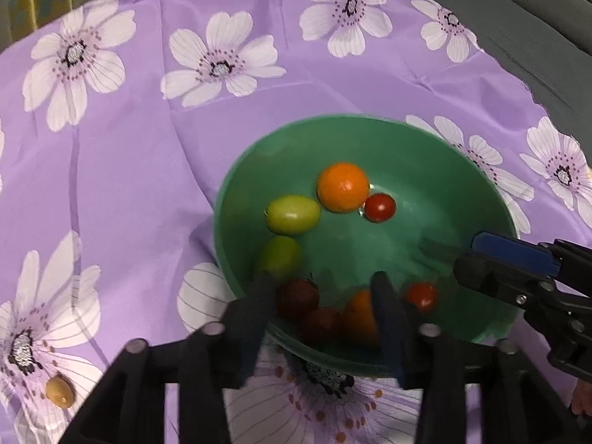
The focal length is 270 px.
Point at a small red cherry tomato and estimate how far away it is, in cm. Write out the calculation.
Location: (380, 208)
Opposite edges: (365, 201), (393, 215)
Size in pixels = sqrt((393 - 365)**2 + (215 - 201)**2) = 31 px
Real size ~ 2.8 cm
Depth = focal length * real size / size in pixels = 270 * 2.8 / 31 = 24.4 cm
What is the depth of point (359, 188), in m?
0.232
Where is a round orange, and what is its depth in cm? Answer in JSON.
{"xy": [343, 192], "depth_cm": 22.9}
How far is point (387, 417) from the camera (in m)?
0.137
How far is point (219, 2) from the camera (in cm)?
36.5
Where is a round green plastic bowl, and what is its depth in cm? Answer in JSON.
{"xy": [412, 142], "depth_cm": 23.0}
